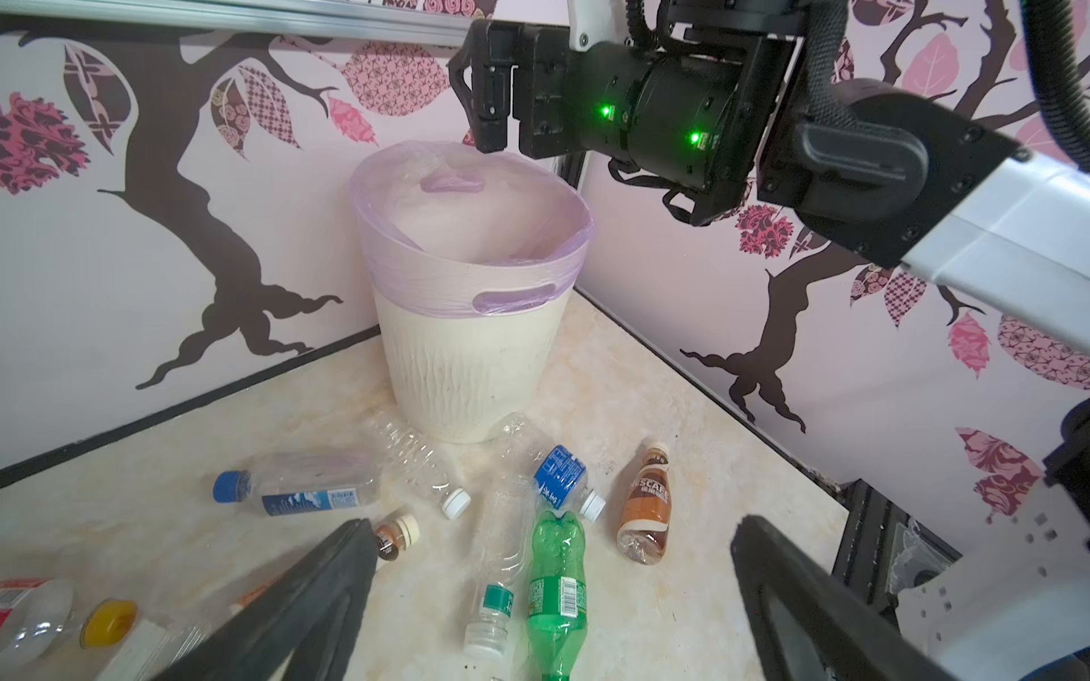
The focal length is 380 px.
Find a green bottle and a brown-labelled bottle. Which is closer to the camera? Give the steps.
Green bottle: at (557, 571), depth ~ 40.7 cm
Brown-labelled bottle: at (645, 507), depth ~ 47.3 cm
Depths: 40.7 < 47.3
Answer: green bottle
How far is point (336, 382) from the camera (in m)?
0.568
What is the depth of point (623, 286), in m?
0.863
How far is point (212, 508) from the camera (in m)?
0.424
